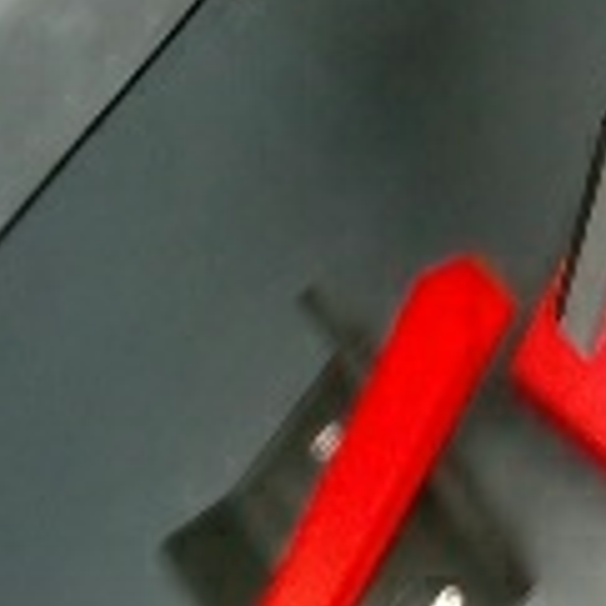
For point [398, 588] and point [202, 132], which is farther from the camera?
point [202, 132]

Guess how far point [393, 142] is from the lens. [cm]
39.1 cm

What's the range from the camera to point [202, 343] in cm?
39.7 cm

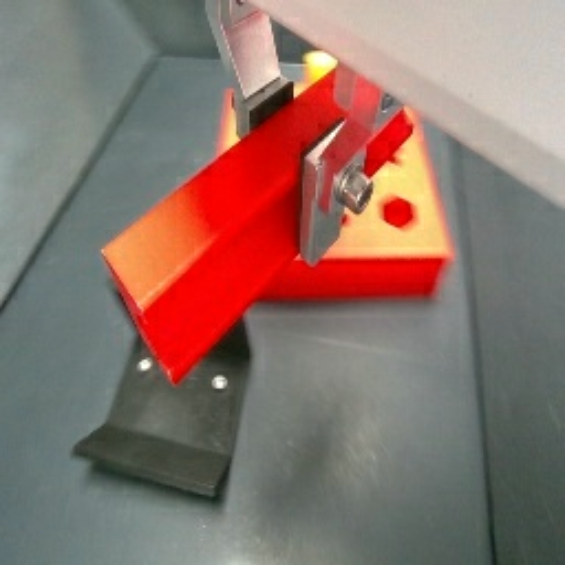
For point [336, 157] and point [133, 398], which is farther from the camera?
point [133, 398]

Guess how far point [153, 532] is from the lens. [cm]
27.1 cm

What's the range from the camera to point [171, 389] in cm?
31.8 cm

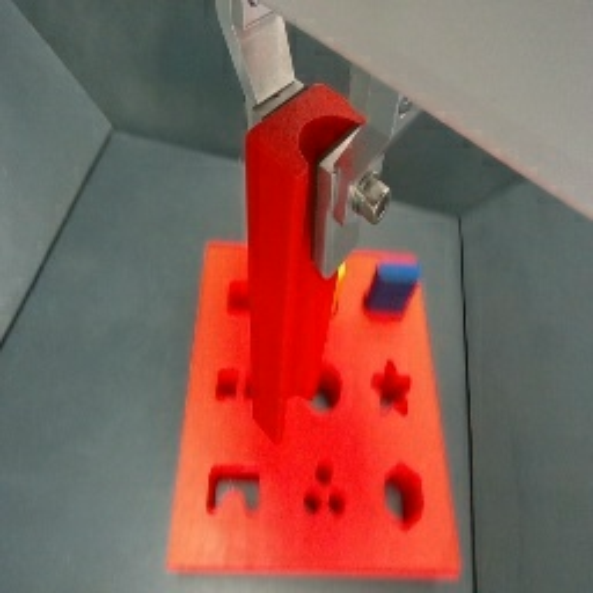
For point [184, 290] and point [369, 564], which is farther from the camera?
point [184, 290]

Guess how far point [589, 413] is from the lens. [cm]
30.6 cm

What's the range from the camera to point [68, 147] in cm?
45.5 cm

